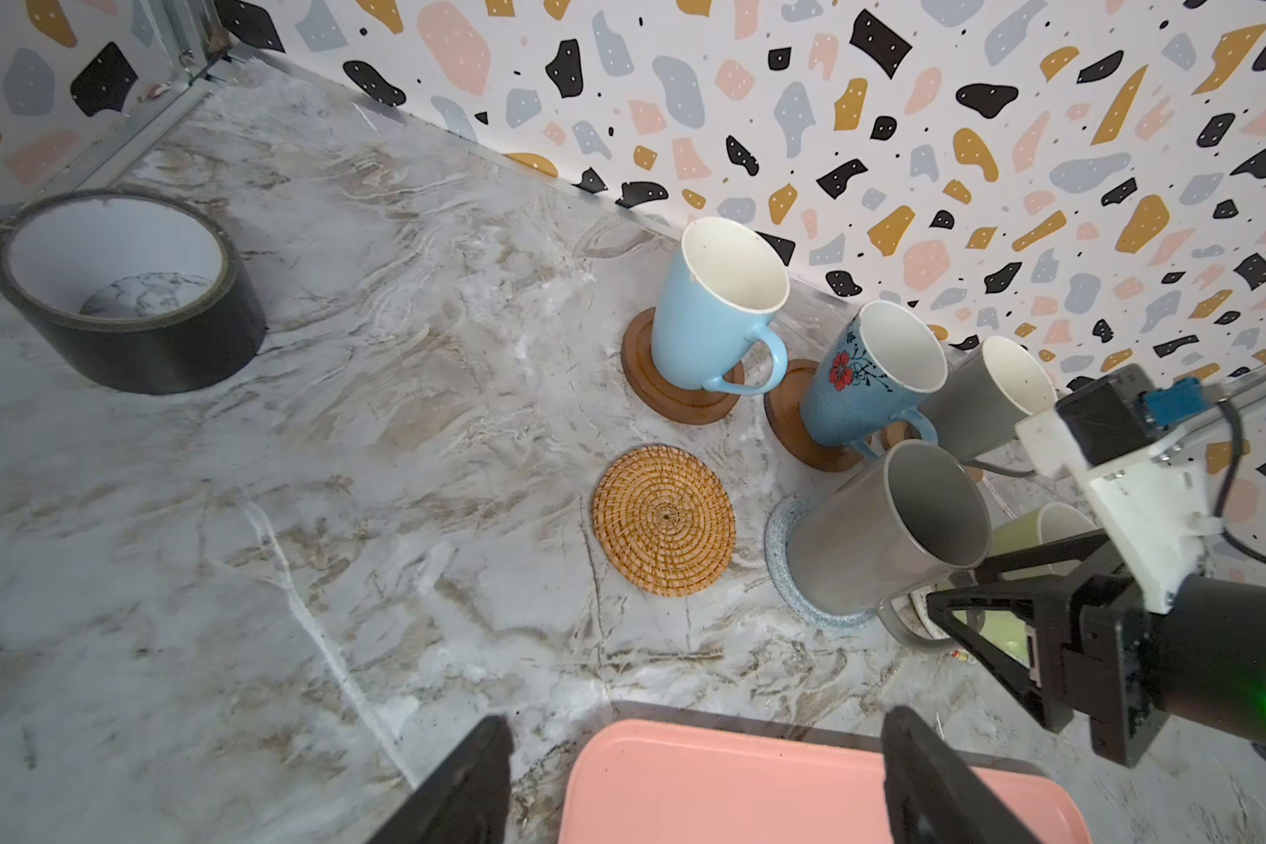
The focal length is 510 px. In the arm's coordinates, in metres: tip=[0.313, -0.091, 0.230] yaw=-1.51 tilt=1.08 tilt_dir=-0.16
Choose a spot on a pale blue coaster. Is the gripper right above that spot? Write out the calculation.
Pale blue coaster: pixel (779, 559)
Going straight down, the gripper lands at: (530, 786)
Gap right in the picture ≈ 0.160 m
Gap up in the picture ≈ 0.137 m
Picture right, in the arm's axes = (cos(yaw), sin(yaw)) = (cos(-1.51), sin(-1.51)) = (0.061, -0.998)
Picture up, in the arm's axes = (-sin(yaw), cos(yaw)) = (0.998, 0.061)
Move = gap right × picture right + gap up × picture up = 0.160 × (0.061, -0.998) + 0.137 × (0.998, 0.061) = (0.146, -0.151) m
Target = tip + move = (0.313, -0.091) + (0.146, -0.151) = (0.459, -0.242) m
Distance to move = √(0.146² + (-0.151)²) = 0.210 m
Lined up (within 0.02 m)? 0.210 ≥ 0.02, so no
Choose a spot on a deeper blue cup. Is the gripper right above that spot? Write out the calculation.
Deeper blue cup: pixel (863, 388)
Going straight down, the gripper lands at: (530, 786)
Gap right in the picture ≈ 0.189 m
Gap up in the picture ≈ 0.232 m
Picture right, in the arm's axes = (cos(yaw), sin(yaw)) = (cos(-1.51), sin(-1.51)) = (0.061, -0.998)
Picture up, in the arm's axes = (-sin(yaw), cos(yaw)) = (0.998, 0.061)
Move = gap right × picture right + gap up × picture up = 0.189 × (0.061, -0.998) + 0.232 × (0.998, 0.061) = (0.243, -0.174) m
Target = tip + move = (0.313, -0.091) + (0.243, -0.174) = (0.556, -0.265) m
Distance to move = √(0.243² + (-0.174)²) = 0.299 m
Lined up (within 0.02 m)? 0.299 ≥ 0.02, so no
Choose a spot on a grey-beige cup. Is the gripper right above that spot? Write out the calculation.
Grey-beige cup: pixel (990, 396)
Going straight down, the gripper lands at: (530, 786)
Gap right in the picture ≈ 0.314 m
Gap up in the picture ≈ 0.254 m
Picture right, in the arm's axes = (cos(yaw), sin(yaw)) = (cos(-1.51), sin(-1.51)) = (0.061, -0.998)
Picture up, in the arm's axes = (-sin(yaw), cos(yaw)) = (0.998, 0.061)
Move = gap right × picture right + gap up × picture up = 0.314 × (0.061, -0.998) + 0.254 × (0.998, 0.061) = (0.273, -0.298) m
Target = tip + move = (0.313, -0.091) + (0.273, -0.298) = (0.586, -0.389) m
Distance to move = √(0.273² + (-0.298)²) = 0.404 m
Lined up (within 0.02 m)? 0.404 ≥ 0.02, so no
